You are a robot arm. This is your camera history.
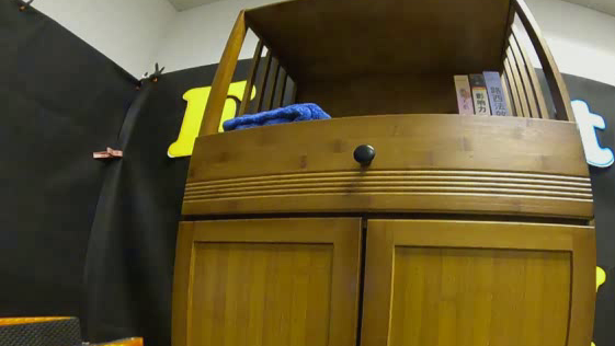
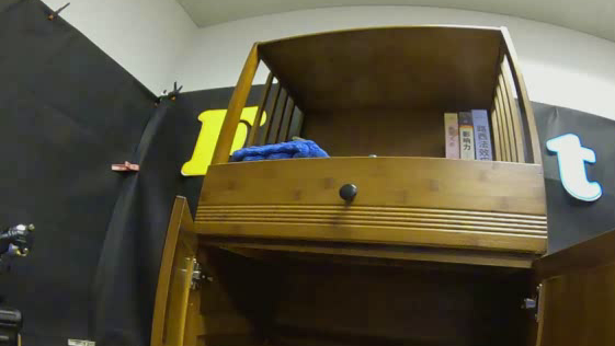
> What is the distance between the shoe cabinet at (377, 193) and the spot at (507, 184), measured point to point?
189 mm
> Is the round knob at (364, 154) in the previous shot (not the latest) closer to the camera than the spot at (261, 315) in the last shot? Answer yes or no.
yes
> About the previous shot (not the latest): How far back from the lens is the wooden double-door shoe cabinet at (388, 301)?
361 mm
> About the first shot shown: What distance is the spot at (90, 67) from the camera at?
1084 mm
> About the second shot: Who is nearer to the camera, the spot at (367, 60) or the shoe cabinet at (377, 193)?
the shoe cabinet at (377, 193)
